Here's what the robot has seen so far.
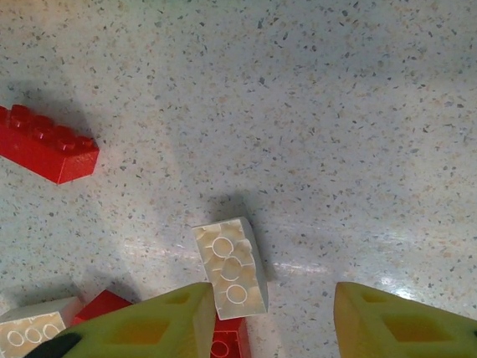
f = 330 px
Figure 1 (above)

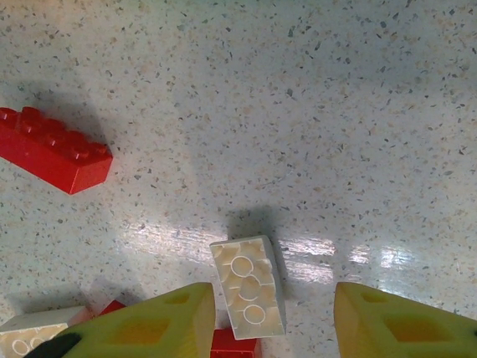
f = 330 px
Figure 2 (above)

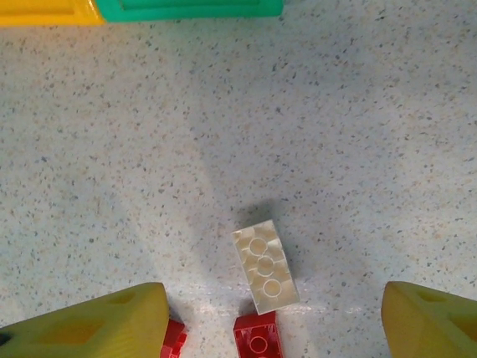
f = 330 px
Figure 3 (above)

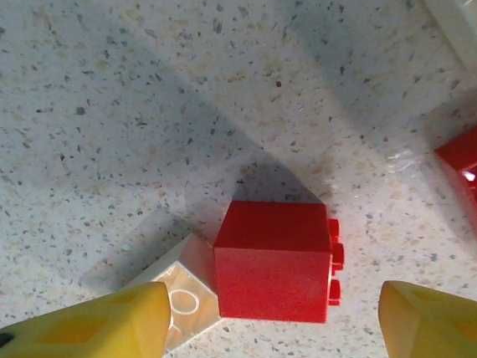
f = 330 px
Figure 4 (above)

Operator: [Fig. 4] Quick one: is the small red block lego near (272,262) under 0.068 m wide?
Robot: yes
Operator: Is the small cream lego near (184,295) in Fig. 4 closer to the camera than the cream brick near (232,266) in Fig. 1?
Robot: yes
